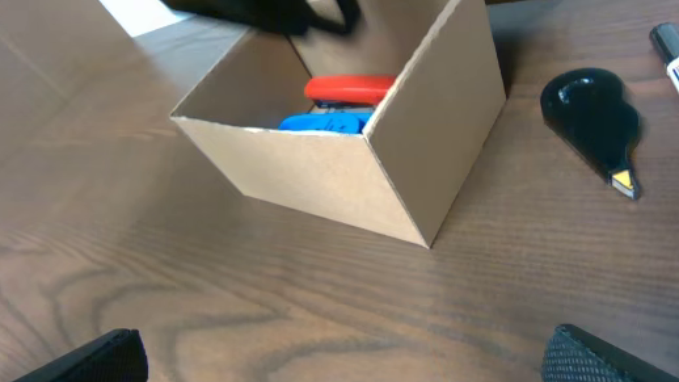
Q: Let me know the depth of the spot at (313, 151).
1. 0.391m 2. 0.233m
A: 2.
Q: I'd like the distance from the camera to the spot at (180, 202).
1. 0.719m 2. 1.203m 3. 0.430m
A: 3.
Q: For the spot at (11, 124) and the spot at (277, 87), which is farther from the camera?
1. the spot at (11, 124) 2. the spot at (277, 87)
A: 1.
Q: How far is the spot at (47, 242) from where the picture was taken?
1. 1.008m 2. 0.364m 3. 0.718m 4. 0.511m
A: 4.
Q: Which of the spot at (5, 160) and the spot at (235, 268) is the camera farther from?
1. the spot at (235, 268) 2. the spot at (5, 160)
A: 2.
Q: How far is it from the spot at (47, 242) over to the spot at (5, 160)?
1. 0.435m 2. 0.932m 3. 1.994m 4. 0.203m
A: 1.
